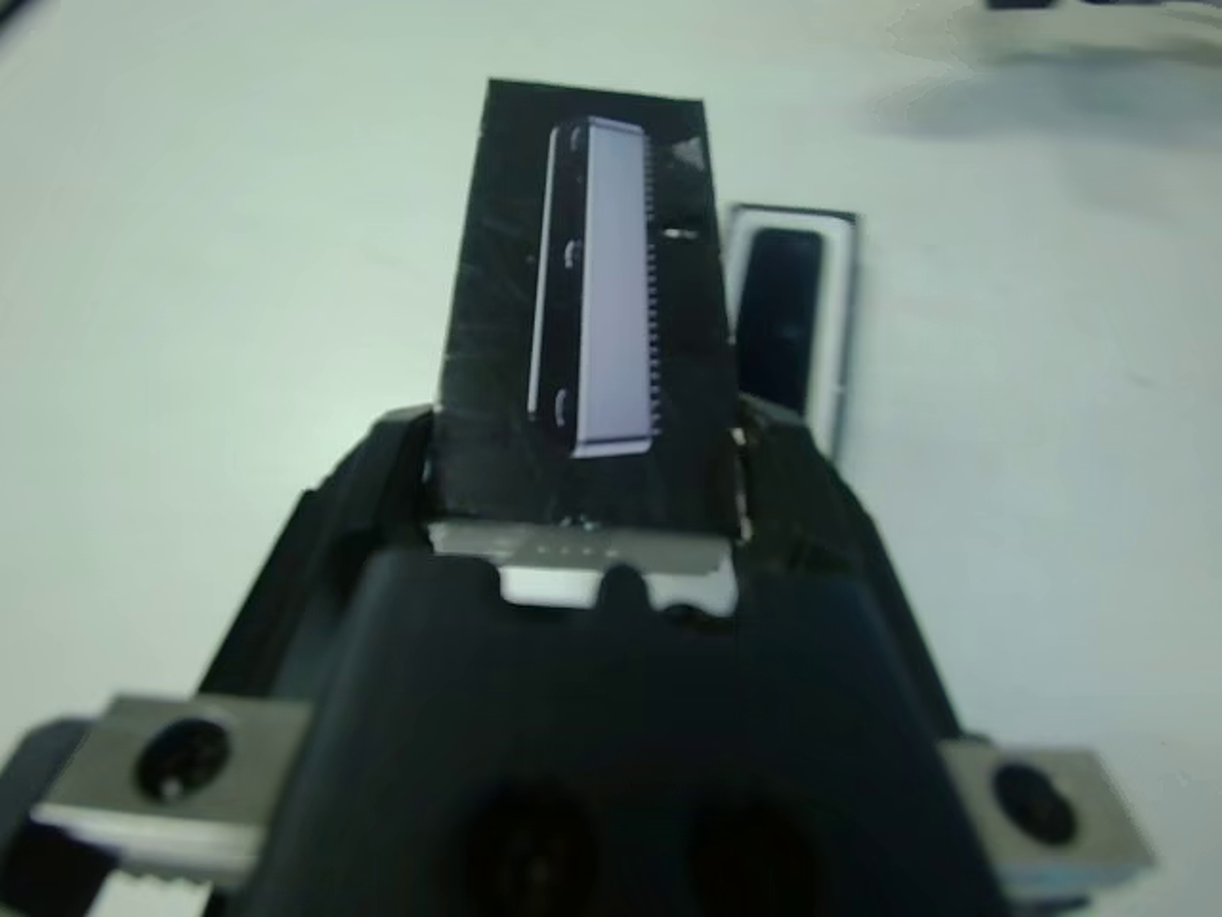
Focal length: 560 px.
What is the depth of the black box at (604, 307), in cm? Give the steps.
Real size ≈ 5.3 cm
Edges: (456, 298), (724, 315)
Apparent size = √((724 - 456)² + (315 - 298)²) = 269 px
Depth = focal length · real size / apparent size = 560 · 5.3 / 269 = 11.0 cm
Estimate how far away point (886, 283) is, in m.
0.230
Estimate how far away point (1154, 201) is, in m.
0.225
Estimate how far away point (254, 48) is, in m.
0.353
